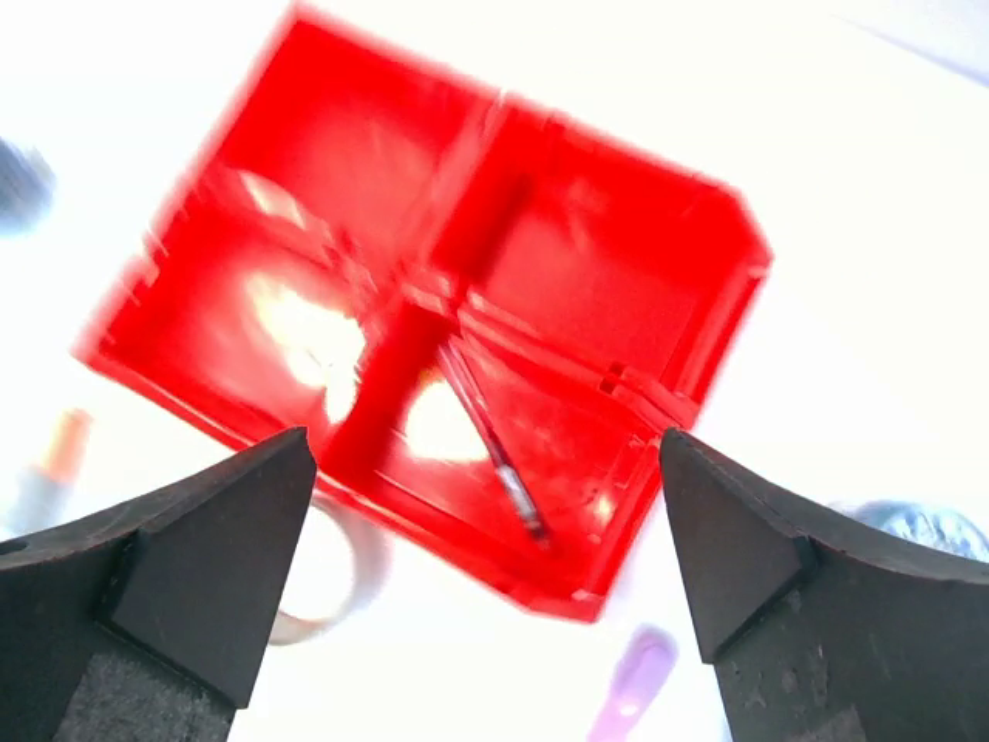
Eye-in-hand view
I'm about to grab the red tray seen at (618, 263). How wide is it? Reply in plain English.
I'd estimate 13.3 in.
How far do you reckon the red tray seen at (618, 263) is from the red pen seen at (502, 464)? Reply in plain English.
Looks like 6.1 in.
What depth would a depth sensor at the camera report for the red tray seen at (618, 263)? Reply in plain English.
The camera is 16.0 in from the red tray seen at (618, 263).
